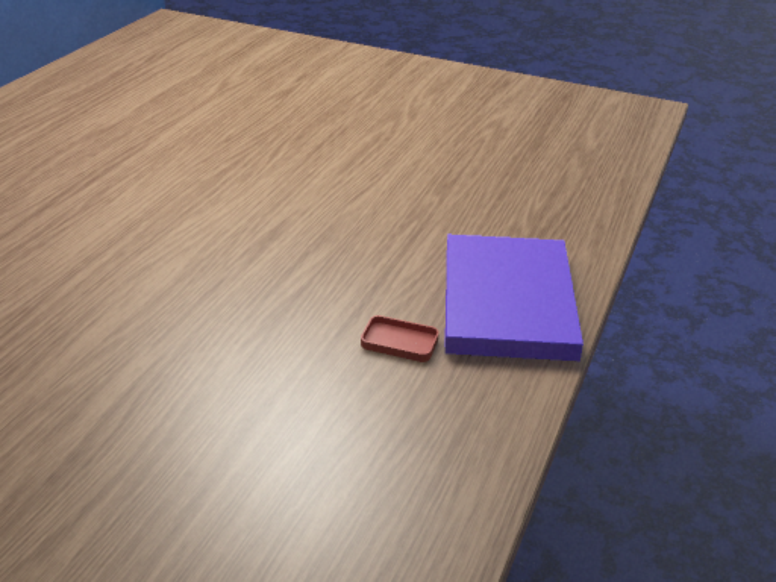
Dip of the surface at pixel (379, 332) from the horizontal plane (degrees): 2
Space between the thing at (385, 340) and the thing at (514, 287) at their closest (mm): 7
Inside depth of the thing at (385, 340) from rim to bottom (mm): 9
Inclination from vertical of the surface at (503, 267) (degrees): 90
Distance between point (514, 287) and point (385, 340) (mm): 164
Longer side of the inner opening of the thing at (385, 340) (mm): 74
